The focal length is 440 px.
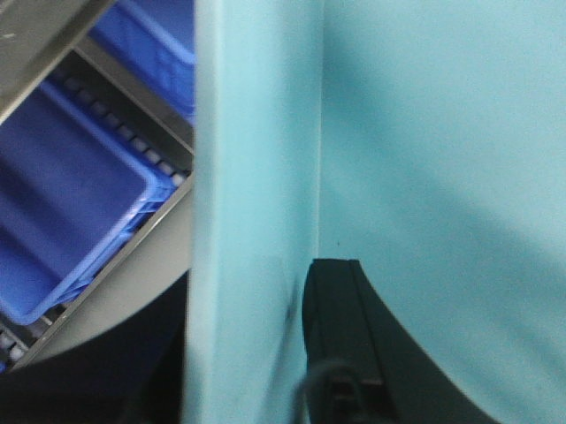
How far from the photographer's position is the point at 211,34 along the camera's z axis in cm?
7.2

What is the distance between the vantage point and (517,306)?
0.536ft

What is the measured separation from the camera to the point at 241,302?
0.084 meters

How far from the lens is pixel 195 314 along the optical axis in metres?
0.073

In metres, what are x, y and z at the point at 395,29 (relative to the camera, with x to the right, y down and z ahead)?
(0.044, -0.058, 0.158)

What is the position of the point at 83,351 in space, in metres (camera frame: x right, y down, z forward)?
(-0.030, 0.026, 0.071)

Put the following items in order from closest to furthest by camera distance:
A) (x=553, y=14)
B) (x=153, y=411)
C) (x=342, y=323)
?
(x=153, y=411) → (x=342, y=323) → (x=553, y=14)

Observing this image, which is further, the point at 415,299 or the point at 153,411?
the point at 415,299

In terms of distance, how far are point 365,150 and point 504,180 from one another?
2.04 inches

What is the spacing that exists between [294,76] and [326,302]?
0.065 meters

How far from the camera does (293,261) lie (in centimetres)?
12.8

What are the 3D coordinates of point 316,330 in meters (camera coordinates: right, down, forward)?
(0.009, 0.029, 0.090)

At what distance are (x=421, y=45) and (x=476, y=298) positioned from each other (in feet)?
0.317

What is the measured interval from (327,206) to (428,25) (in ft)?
0.244

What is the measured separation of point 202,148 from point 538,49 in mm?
141

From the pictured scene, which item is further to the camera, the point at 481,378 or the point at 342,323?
the point at 481,378

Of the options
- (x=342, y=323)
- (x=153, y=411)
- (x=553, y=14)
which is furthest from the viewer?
(x=553, y=14)

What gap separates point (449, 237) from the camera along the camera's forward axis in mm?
169

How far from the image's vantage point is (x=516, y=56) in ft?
0.520

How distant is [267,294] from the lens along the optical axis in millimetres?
100

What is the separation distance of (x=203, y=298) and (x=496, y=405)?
5.71 inches

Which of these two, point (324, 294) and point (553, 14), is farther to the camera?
point (553, 14)

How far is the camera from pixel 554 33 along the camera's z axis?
0.510 ft
